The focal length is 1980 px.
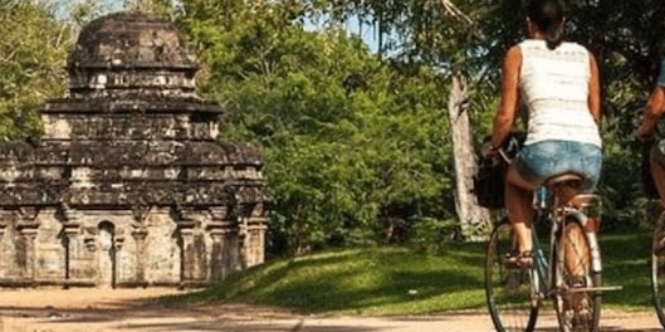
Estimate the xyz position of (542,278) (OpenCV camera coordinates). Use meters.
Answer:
(1.20, 0.64, 11.27)

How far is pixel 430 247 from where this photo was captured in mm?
27340

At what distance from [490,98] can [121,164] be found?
30.8 feet

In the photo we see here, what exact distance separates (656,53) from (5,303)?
10532mm

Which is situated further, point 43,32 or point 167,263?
point 43,32

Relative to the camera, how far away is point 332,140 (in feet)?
193

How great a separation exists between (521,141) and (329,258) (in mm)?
15698

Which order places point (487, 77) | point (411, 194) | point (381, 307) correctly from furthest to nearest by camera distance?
point (411, 194), point (487, 77), point (381, 307)

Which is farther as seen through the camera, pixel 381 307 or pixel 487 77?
pixel 487 77

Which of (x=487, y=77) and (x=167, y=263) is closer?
(x=487, y=77)

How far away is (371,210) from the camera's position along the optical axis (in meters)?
54.8

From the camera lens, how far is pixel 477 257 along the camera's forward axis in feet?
86.9

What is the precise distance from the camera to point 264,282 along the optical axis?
1071 inches

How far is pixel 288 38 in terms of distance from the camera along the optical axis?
220ft

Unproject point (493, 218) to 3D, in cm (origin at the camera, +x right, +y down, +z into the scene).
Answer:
(410, 133, 5040)

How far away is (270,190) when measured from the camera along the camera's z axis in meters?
55.0

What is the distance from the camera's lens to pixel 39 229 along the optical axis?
4547 centimetres

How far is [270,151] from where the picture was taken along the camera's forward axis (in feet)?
187

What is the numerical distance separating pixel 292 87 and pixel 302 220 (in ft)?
25.7

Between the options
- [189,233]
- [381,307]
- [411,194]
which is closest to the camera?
[381,307]

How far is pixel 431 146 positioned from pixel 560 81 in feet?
160

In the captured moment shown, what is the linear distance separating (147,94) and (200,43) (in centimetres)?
2382

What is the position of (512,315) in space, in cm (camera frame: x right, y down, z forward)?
(107, 89, 1182)
